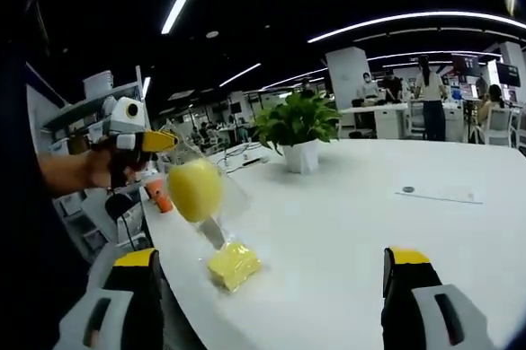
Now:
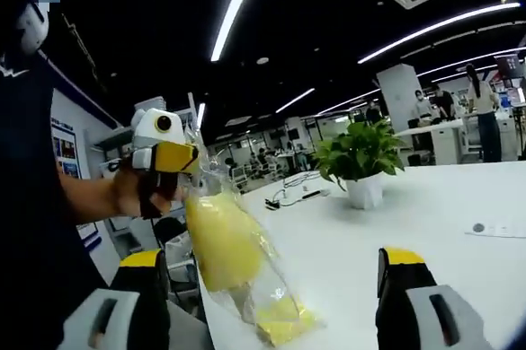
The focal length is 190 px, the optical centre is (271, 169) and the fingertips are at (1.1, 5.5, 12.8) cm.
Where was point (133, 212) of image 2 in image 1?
[104, 183]
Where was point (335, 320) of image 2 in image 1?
[279, 263]
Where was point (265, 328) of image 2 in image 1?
[219, 272]
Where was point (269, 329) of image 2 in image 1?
[222, 273]
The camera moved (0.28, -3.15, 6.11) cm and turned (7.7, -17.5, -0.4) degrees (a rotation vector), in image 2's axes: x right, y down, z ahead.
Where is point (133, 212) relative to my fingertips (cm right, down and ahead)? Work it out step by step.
Same point in image 1: (104, 183)
Lens distortion: too large to triangulate
Depth ≈ 22.2 cm
Right of the camera ≈ -20.6 cm
Down from the camera ≈ 6.4 cm
Offset = (right, down, depth) - fingertips = (-20.6, 6.4, 22.2) - (1.1, 5.5, 12.8) = (-21.7, 0.9, 9.4) cm
Would the fingertips close on that exact spot? no
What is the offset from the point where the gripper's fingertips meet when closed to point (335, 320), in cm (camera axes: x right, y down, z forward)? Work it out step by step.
Same point in image 1: (279, 263)
Lens distortion: too large to triangulate
Depth ≈ 23.7 cm
Right of the camera ≈ 11.1 cm
Down from the camera ≈ 26.5 cm
Offset = (right, down, depth) - fingertips = (11.1, 26.5, 23.7) - (1.1, 5.5, 12.8) = (10.0, 21.0, 10.9) cm
Would the fingertips close on that exact spot? no
